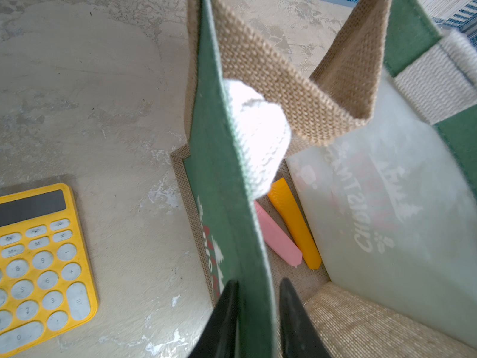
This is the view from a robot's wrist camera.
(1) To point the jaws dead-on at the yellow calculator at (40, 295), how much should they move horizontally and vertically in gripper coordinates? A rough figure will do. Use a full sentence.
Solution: In the gripper's frame, pointing the fingers straight at the yellow calculator at (40, 295) calls for a shift of 22 centimeters to the left and 10 centimeters down.
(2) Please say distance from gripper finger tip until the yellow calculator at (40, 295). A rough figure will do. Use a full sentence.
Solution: Measured at the fingertips, my distance to the yellow calculator at (40, 295) is 25 centimeters.
